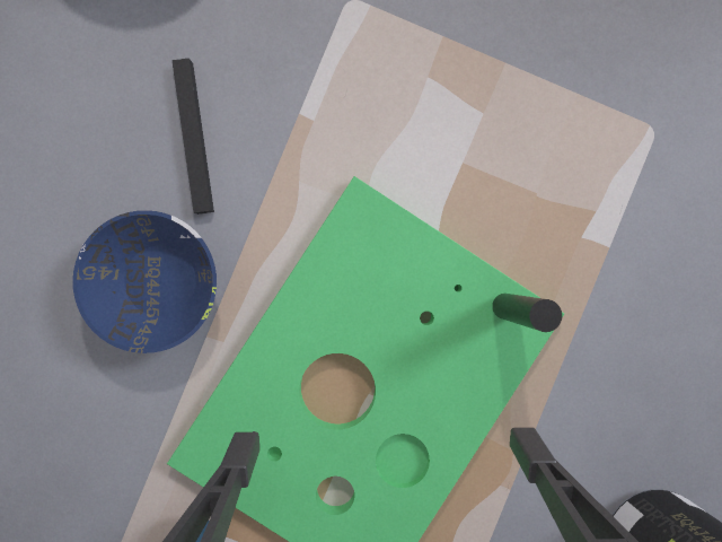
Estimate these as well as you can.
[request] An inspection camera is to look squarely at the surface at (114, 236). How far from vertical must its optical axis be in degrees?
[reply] About 52°
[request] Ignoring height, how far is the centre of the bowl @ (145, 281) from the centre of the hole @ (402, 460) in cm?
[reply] About 18 cm
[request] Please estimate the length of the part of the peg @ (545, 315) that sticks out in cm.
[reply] About 6 cm
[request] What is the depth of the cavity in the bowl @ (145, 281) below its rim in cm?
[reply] About 2 cm
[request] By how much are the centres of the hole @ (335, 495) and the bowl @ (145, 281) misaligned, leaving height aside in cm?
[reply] About 17 cm
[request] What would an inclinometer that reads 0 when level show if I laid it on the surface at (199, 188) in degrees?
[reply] About 0°
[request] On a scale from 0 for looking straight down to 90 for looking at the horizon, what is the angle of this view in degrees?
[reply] About 1°
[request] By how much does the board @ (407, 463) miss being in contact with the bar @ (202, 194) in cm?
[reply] About 6 cm
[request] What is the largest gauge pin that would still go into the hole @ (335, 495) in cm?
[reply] About 2 cm
